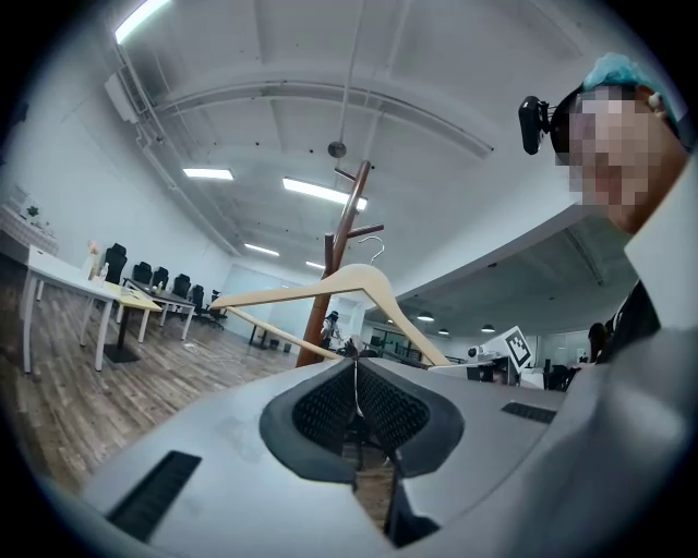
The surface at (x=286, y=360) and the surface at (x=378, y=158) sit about 4.62m from each other.
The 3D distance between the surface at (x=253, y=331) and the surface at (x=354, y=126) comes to 5.18m.
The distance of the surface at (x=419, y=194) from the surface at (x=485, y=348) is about 2.92m.
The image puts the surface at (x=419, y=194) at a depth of 2.52m.
